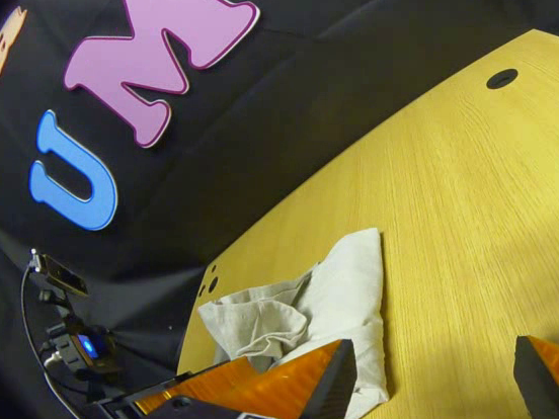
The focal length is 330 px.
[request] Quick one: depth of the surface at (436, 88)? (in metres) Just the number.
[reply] 0.521
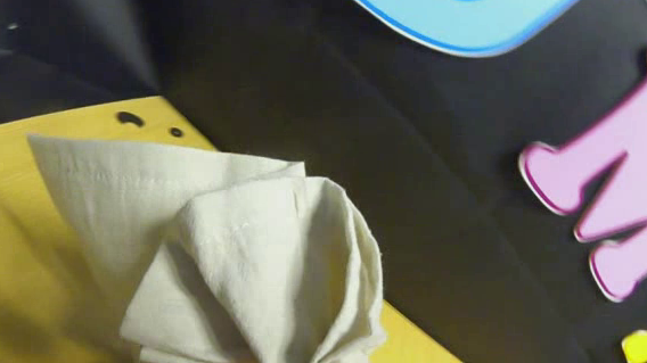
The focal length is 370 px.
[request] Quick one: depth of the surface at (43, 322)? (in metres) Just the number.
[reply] 0.192
